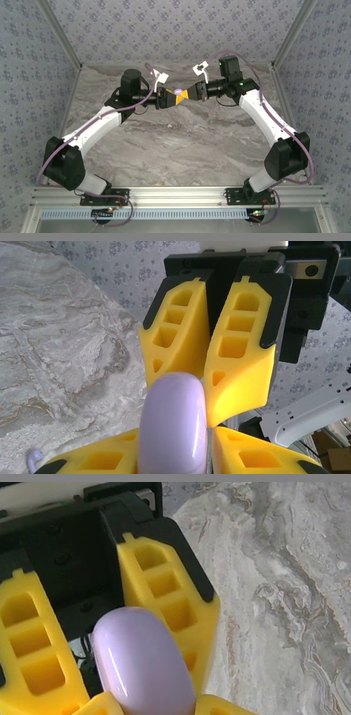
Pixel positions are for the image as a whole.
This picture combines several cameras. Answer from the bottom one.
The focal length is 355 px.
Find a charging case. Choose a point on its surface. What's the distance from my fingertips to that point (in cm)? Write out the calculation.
Where the fingertips would meet: pixel (161, 714), depth ≈ 9.4 cm
Charging case: pixel (142, 694), depth ≈ 8.1 cm
Ahead = object depth − fingertip depth = 8.1 − 9.4 = -1.3 cm
Right of the fingertips ≈ -0.4 cm
Down from the fingertips ≈ -1.0 cm
Straight-line distance = √(ahead² + right² + down²) = √((-1.3)² + (-0.4)² + (-1.0)²) = 1.7 cm
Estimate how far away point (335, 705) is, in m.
0.340
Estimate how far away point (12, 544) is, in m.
0.127
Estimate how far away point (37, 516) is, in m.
0.130
